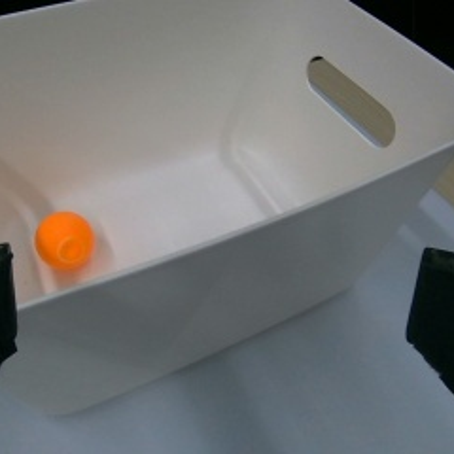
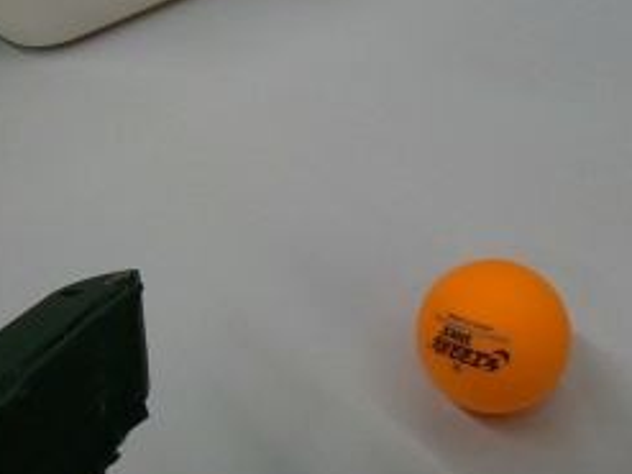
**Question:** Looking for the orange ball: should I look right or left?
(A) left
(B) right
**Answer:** B

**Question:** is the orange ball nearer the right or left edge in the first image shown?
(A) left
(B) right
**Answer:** A

